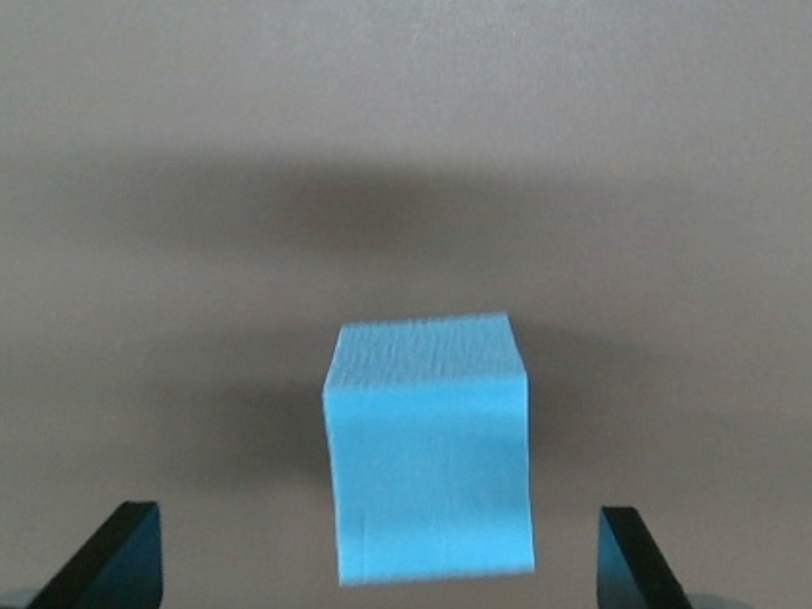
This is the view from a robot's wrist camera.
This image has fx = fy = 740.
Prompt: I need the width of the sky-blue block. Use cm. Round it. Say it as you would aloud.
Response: Six centimetres.

